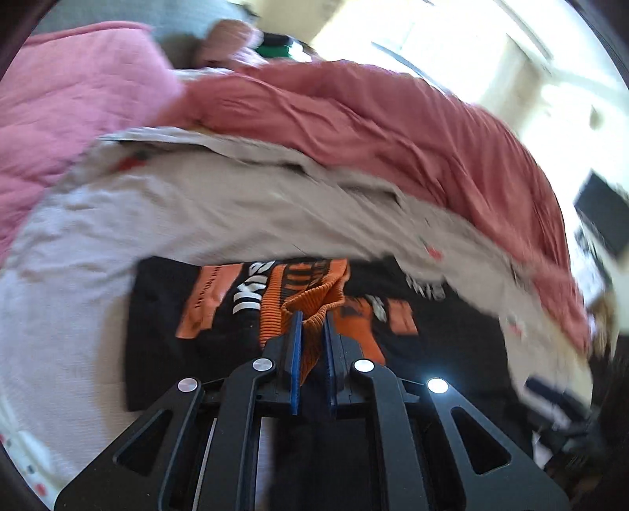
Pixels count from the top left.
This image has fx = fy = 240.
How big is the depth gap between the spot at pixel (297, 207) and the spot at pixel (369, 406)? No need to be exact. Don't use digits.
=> Thirty centimetres
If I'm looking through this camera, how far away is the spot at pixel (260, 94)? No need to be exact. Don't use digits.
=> Forty-five centimetres
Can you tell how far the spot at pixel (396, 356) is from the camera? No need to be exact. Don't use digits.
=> Twenty-four centimetres
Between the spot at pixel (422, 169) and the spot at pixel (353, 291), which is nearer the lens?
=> The spot at pixel (353, 291)
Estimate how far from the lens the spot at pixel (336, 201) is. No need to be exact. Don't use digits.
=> Forty-four centimetres
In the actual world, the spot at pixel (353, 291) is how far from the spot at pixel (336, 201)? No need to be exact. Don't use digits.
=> Twenty-two centimetres
